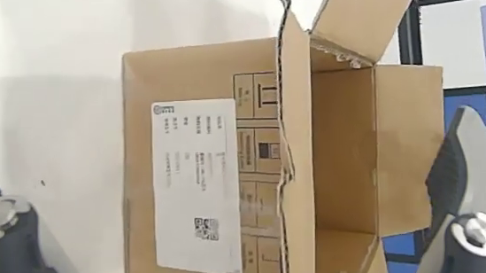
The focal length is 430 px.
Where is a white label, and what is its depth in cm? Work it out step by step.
Pixel: (192, 134)
Edge pixels: (193, 101), (199, 272)
Size in pixels = √((199 - 193)² + (272 - 101)²) = 171 px
Physical size ≈ 11.9 cm
Depth = focal length × physical size / size in pixels = 430 × 11.9 / 171 = 29.9 cm
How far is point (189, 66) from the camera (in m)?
0.301
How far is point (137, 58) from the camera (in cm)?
32.9
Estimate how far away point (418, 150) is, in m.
0.582
